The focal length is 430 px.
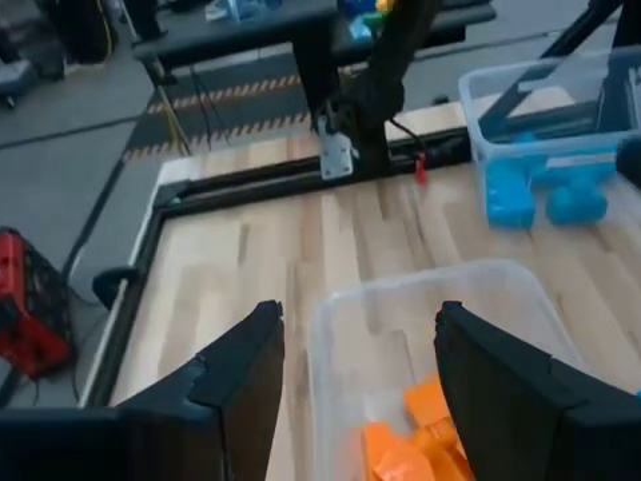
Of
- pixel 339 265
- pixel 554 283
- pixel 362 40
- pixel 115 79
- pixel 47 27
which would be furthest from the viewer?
pixel 47 27

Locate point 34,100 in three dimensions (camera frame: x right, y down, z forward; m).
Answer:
(-2.490, -1.213, 3.739)

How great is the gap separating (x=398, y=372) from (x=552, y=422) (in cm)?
42.8

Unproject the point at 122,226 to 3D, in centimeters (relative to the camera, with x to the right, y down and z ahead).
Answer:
(-101.8, -7.2, 221.4)

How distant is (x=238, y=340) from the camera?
8.1cm

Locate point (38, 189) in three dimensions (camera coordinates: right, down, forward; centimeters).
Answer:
(-175.9, -32.0, 267.7)

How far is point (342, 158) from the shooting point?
2.335ft

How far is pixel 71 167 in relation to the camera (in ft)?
9.135

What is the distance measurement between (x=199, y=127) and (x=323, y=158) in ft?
7.346

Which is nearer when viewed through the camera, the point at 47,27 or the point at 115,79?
the point at 115,79

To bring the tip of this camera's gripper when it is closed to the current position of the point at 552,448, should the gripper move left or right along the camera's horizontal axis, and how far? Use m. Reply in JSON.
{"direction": "right", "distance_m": 0.022}

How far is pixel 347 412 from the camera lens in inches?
17.69

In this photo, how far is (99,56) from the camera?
4.123m

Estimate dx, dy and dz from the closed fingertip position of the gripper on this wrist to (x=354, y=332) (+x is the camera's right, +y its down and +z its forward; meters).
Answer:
(0.030, 0.089, 0.404)

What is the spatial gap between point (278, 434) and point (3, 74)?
4892 mm

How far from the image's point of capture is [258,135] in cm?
251.7

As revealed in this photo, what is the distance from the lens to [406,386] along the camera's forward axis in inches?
17.91

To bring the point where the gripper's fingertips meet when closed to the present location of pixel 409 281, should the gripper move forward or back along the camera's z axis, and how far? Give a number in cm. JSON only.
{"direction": "forward", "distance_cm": 26.0}

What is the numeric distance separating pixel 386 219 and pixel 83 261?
75.46 inches

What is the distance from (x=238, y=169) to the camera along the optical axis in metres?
0.802

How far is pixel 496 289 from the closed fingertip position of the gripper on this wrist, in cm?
30.9

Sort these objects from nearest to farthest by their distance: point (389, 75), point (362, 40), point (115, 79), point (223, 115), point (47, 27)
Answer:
point (389, 75), point (362, 40), point (223, 115), point (115, 79), point (47, 27)

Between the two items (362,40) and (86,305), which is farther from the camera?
(86,305)

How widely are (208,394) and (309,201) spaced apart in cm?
64.6

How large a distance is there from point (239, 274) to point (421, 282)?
31.9 centimetres

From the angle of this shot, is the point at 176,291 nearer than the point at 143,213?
Yes

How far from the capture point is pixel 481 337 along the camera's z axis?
84 millimetres
